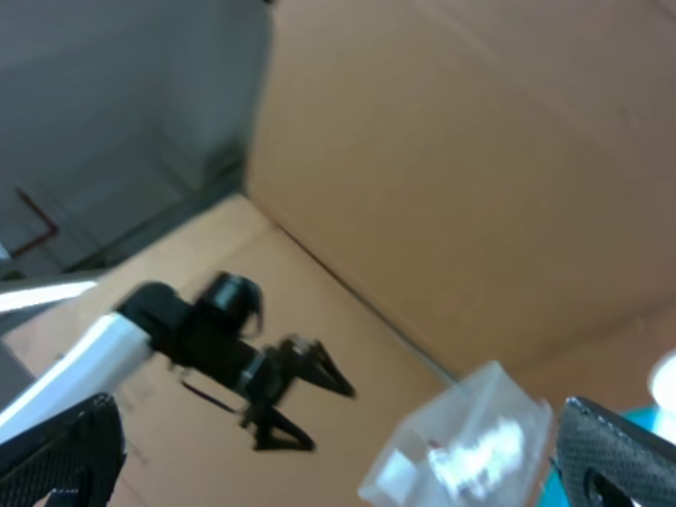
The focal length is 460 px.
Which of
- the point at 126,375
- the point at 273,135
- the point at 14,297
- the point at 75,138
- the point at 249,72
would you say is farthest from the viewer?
the point at 249,72

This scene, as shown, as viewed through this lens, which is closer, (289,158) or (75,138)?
(289,158)

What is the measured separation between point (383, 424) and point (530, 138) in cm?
69.1

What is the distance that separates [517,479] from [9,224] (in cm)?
344.4

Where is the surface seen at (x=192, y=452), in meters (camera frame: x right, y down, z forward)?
(-0.285, 0.390, 0.891)

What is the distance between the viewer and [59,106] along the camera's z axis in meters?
2.729

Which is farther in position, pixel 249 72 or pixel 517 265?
pixel 249 72

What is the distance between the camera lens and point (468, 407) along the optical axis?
0.759 metres

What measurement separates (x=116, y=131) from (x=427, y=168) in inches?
116.52

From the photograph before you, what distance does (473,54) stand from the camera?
1.944ft

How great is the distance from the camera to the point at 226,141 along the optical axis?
3.601 m

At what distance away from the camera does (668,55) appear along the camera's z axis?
1.549 ft

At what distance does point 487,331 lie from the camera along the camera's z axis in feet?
2.901

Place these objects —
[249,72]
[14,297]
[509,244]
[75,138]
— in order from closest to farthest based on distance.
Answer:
[509,244]
[14,297]
[75,138]
[249,72]

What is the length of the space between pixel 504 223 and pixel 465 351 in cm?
35.5

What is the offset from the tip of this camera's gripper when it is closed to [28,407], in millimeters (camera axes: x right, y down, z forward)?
(-291, 111, 333)

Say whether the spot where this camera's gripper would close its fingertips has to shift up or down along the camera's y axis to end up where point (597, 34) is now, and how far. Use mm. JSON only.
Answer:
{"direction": "up", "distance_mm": 276}

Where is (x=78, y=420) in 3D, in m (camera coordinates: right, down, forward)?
(-0.046, 0.029, 0.080)

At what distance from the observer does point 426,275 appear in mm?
897

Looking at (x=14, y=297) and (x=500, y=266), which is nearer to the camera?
(x=500, y=266)

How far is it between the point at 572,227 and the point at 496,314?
24.8 centimetres

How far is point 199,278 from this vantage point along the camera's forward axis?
1076mm

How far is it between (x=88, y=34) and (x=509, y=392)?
9.488 feet

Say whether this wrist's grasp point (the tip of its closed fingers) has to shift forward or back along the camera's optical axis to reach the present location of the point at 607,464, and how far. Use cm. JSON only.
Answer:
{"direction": "back", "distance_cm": 1.7}

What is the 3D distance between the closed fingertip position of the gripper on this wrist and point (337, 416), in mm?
953

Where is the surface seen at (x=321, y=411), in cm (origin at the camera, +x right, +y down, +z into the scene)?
(-3.4, 34.3, 99.0)

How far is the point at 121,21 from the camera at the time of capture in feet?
8.643
